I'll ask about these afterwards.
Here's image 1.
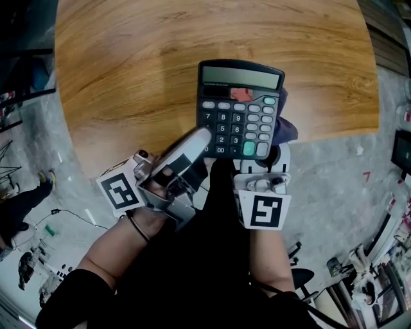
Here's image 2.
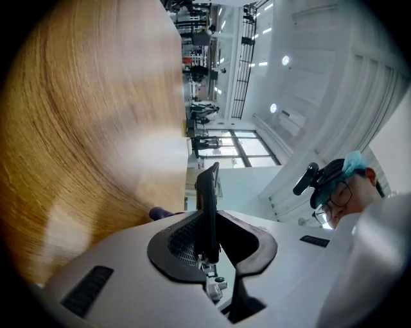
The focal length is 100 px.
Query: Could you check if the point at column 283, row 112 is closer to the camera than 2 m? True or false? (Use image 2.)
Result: false
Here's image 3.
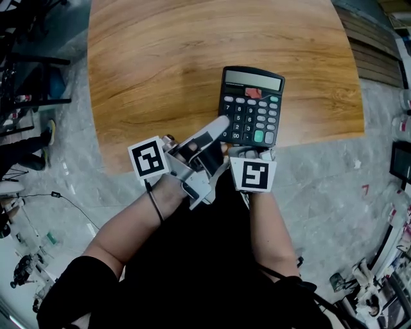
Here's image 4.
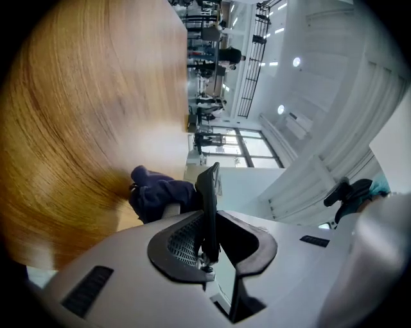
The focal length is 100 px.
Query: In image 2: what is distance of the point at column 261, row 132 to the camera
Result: about 5.66 m
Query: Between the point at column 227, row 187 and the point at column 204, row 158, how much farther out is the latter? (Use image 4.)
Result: about 1.13 m
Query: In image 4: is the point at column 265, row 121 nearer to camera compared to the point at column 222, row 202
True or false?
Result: false
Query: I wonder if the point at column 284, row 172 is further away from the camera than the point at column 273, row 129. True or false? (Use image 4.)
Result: false
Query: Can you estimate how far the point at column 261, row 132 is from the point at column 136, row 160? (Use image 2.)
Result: about 6.87 m
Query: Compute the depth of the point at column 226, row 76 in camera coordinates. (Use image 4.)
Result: about 5.42 m
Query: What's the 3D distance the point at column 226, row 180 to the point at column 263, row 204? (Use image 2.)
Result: about 1.38 m
